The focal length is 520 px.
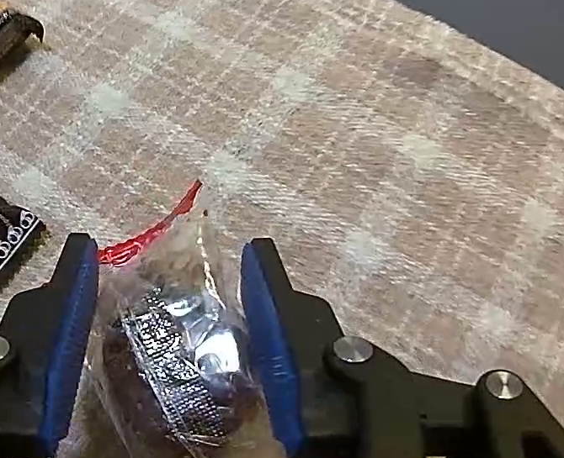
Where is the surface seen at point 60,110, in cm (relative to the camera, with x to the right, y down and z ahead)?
(-7.6, -4.0, 16.2)

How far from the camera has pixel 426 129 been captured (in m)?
0.168

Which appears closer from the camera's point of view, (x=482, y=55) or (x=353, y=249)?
(x=353, y=249)

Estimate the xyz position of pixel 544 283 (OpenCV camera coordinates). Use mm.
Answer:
(86, 21, 154)

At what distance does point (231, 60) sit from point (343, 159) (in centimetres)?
5.2

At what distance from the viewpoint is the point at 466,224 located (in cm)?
15.9

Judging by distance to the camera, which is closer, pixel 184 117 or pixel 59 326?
pixel 59 326

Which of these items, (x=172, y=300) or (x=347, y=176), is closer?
(x=172, y=300)

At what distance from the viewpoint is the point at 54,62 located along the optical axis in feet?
0.551

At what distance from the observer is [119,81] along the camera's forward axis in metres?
0.167

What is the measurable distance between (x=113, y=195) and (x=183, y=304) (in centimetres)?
6.1

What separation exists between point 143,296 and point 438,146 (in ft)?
0.353

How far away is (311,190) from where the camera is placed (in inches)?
6.28

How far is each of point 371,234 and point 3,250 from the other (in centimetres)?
11.1

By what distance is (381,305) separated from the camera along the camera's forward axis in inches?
5.92

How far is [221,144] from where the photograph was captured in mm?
162

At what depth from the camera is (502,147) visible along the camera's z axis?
16.8 centimetres
